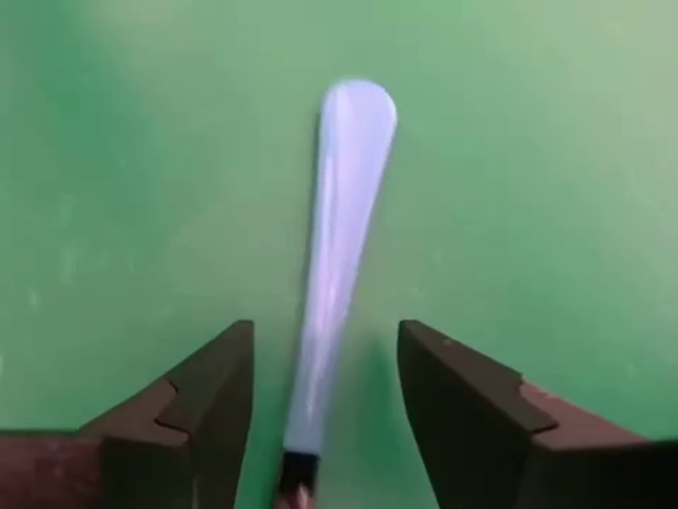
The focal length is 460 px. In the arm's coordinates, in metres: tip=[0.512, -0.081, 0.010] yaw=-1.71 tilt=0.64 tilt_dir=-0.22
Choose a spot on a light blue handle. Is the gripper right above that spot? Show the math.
Light blue handle: at (335, 255)
Spot straight below the gripper: (323, 338)
Gap right in the image ≈ 0.003 m
Gap up in the image ≈ 0.023 m
Image right, in the arm's axes = (cos(yaw), sin(yaw)) = (cos(-1.71), sin(-1.71)) = (-0.139, -0.990)
Image up, in the arm's axes = (-sin(yaw), cos(yaw)) = (0.990, -0.139)
Move = gap right · image right + gap up · image up = 0.003 · (-0.139, -0.990) + 0.023 · (0.990, -0.139) = (0.022, -0.006) m
New position = tip + move = (0.512, -0.081) + (0.022, -0.006) = (0.534, -0.087) m
Distance to move = √(0.022² + (-0.006)²) = 0.023 m
Lined up (within 0.02 m)? 0.023 ≥ 0.02, so no
